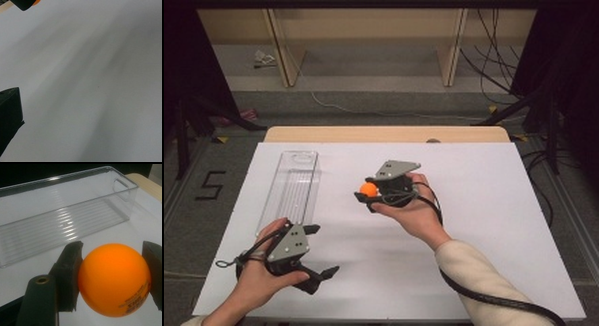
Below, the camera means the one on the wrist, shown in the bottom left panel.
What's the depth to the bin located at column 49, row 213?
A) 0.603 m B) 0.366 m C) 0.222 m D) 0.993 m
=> C
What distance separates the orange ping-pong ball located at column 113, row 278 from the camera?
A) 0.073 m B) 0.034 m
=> A
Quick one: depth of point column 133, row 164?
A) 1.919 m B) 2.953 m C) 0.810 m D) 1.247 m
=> D
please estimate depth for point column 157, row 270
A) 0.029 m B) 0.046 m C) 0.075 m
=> C
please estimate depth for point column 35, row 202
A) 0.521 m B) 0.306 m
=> B
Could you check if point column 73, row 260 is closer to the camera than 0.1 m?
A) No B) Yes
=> B
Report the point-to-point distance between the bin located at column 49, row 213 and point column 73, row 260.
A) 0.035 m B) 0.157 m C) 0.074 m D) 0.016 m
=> B
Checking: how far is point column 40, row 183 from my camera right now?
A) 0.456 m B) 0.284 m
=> B
